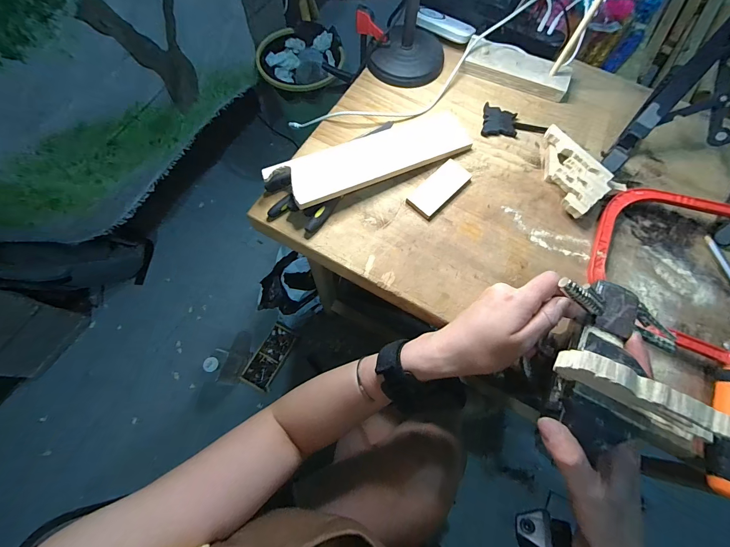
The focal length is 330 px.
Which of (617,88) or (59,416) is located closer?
(617,88)

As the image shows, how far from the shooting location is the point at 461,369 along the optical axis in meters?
0.280

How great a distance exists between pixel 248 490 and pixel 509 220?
374 millimetres

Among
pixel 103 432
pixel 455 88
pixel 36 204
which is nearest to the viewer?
pixel 455 88

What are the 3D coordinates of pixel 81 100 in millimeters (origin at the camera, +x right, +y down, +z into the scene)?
(-534, -326, 616)

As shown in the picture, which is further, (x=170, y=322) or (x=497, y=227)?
(x=170, y=322)

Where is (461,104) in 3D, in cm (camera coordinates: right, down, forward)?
(12.8, -22.5, 43.3)

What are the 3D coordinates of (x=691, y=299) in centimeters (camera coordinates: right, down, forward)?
(35.1, 2.8, 35.1)

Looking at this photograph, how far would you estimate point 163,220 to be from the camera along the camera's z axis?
102.5 centimetres

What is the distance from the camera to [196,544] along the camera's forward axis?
0.750 feet

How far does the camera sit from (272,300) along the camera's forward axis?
75.4 centimetres

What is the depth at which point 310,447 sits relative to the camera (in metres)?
0.357

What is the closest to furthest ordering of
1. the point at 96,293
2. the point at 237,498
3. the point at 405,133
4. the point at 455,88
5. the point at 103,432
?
the point at 237,498 → the point at 405,133 → the point at 455,88 → the point at 103,432 → the point at 96,293

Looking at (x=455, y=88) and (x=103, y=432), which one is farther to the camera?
(x=103, y=432)

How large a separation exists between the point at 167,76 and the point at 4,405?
906mm

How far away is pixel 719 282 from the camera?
359 mm

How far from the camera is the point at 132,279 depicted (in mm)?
958

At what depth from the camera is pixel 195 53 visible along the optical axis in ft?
2.539

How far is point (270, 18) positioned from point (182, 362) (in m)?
0.983

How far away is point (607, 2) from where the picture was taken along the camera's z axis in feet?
3.519

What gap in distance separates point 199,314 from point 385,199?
0.758 m

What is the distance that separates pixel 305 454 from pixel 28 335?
850 millimetres

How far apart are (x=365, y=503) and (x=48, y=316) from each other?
91.4 cm
